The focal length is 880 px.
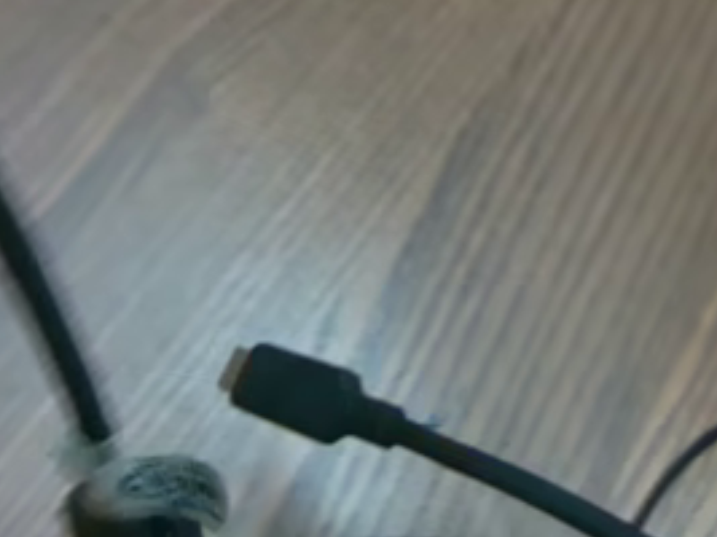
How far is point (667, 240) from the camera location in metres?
0.330

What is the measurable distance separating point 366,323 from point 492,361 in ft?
0.153

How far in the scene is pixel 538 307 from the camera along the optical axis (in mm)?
319

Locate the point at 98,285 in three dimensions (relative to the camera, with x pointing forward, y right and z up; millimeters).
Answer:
(315, -83, -6)

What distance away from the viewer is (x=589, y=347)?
316mm

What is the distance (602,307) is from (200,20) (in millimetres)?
186

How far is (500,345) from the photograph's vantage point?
31.4 cm

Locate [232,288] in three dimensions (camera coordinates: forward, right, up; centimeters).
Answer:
(31.6, -4.1, -0.7)

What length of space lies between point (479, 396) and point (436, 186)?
0.080m

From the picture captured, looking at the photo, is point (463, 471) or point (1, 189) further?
point (1, 189)

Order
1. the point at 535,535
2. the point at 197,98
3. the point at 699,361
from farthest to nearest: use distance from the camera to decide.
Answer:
the point at 197,98 > the point at 699,361 > the point at 535,535

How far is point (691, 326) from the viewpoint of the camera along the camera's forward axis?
0.320 metres

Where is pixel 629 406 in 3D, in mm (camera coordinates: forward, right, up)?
(310, 99, -51)

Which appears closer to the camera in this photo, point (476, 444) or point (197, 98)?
point (476, 444)

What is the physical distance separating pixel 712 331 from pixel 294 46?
19.5cm

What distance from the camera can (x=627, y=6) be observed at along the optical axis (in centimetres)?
36.1

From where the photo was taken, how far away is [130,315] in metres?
0.312

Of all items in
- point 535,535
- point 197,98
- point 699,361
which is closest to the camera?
point 535,535

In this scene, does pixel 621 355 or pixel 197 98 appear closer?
pixel 621 355

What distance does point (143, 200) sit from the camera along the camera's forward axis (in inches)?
12.77

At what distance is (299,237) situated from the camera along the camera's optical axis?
323 millimetres

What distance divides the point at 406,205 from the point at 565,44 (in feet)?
0.328

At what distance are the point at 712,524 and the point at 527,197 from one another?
140 mm
